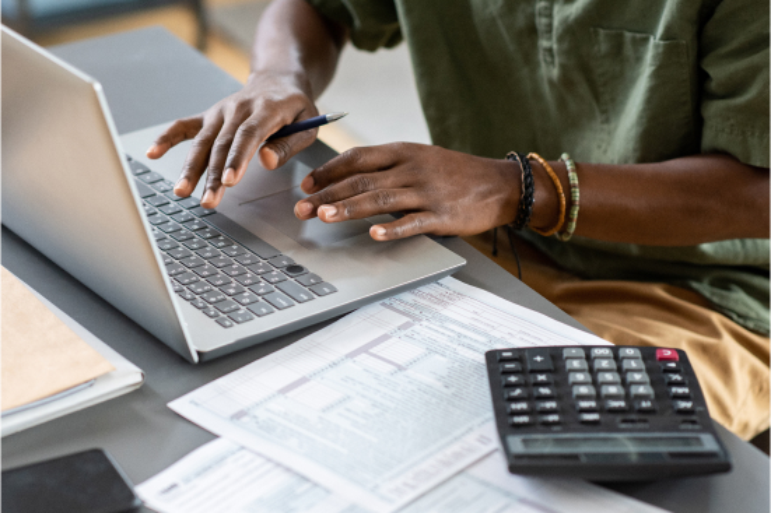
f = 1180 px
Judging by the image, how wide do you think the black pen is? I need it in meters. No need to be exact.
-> 0.01 m.
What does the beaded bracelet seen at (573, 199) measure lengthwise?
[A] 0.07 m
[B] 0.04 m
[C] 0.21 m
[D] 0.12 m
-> [A]
